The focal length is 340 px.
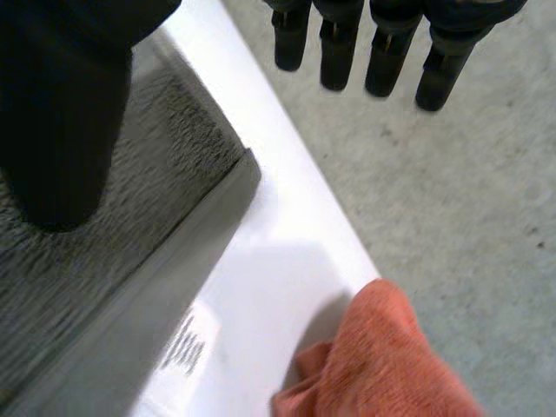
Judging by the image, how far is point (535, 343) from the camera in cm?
48.7

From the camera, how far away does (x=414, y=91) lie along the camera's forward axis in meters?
0.45

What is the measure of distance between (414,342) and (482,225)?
1.245 ft

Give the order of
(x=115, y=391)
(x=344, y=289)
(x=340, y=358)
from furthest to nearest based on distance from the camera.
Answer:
(x=344, y=289)
(x=340, y=358)
(x=115, y=391)

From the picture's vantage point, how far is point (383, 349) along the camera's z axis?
0.15 m

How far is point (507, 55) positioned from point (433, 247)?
0.26 metres

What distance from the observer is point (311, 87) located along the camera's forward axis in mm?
482

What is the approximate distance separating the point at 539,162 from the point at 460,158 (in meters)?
0.09

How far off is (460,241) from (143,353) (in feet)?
1.55

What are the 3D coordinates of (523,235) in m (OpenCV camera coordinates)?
(0.333, 0.041, 0.454)

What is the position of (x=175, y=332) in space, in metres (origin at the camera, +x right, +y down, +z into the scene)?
(-0.039, 0.049, 0.133)

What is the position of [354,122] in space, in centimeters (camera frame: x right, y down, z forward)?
(11.0, -11.7, 47.8)

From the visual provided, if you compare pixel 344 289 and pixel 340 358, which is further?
pixel 344 289

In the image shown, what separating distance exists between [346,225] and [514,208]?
0.724 ft

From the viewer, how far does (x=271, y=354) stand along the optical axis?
180 mm

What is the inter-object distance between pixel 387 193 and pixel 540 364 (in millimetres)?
336

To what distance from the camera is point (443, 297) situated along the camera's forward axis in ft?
1.66

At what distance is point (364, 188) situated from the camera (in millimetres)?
498

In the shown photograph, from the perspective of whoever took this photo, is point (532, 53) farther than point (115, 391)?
Yes

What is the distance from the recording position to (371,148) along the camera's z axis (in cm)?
48.0

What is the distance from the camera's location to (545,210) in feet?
1.44

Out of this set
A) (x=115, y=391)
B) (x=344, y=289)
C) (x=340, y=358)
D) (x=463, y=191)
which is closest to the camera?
(x=115, y=391)
